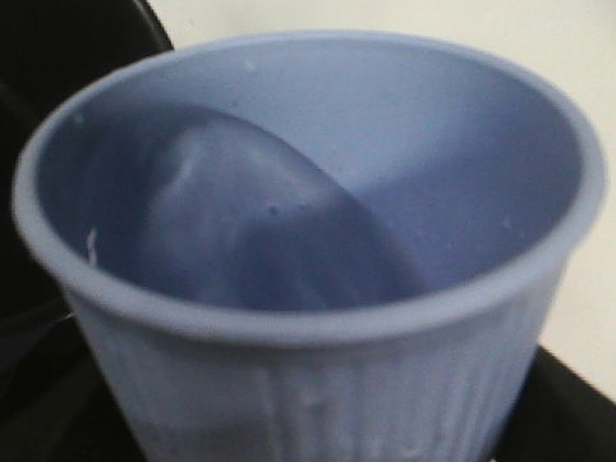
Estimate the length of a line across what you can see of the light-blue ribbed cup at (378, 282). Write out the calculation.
True span ≈ 5.6 cm
Endpoints: (60, 282), (556, 282)
Span in the image = 556 − 60 = 496 px
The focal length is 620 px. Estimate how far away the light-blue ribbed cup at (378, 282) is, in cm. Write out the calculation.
Distance from the camera = focal length × true span / span in the image = 620 × 5.6 / 496 = 7.0 cm
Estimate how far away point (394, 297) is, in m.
0.133
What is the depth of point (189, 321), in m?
0.062
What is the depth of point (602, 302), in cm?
34.3
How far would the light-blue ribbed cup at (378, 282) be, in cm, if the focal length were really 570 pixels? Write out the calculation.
Distance from the camera = focal length × true span / span in the image = 570 × 5.6 / 496 = 6.4 cm
